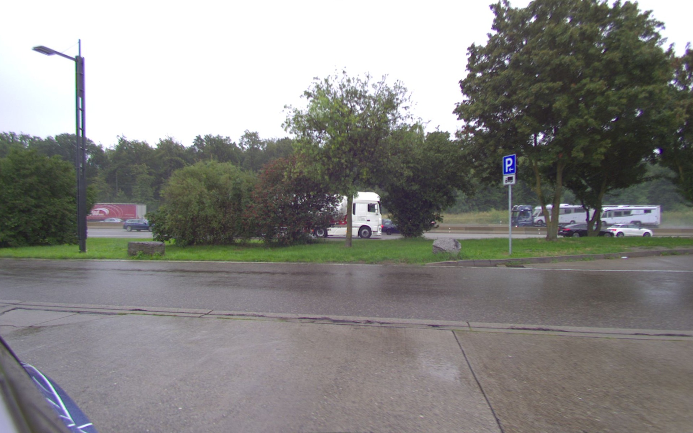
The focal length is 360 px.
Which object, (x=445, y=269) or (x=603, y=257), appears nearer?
(x=445, y=269)

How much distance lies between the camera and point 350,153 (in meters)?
14.0

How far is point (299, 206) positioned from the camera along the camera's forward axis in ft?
53.5

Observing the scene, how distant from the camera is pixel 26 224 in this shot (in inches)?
759

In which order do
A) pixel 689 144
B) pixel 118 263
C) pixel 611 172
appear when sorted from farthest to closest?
1. pixel 611 172
2. pixel 689 144
3. pixel 118 263

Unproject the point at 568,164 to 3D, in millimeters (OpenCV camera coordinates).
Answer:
(9738, -2114, 15433)

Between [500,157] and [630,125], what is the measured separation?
453 cm

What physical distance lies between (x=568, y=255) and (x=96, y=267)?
15.0 metres

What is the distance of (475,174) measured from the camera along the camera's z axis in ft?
53.7

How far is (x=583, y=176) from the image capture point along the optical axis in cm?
1778

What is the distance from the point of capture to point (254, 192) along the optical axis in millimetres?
16202

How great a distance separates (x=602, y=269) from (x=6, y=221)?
25.9 metres

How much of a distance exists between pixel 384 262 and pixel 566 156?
813cm

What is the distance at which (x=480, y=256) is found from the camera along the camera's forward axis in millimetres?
11278

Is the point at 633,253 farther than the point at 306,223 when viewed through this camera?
No

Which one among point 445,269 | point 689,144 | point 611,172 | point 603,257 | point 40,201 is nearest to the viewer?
point 445,269

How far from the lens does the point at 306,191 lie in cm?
1649

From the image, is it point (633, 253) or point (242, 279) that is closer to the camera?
point (633, 253)

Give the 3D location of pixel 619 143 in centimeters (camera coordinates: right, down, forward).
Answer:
(1161, -290, 1501)

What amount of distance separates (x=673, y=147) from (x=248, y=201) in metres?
17.6

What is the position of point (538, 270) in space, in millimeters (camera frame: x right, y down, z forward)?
(5265, 1420, 9611)

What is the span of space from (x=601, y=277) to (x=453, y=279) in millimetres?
4064

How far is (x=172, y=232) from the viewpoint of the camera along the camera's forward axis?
18012 millimetres
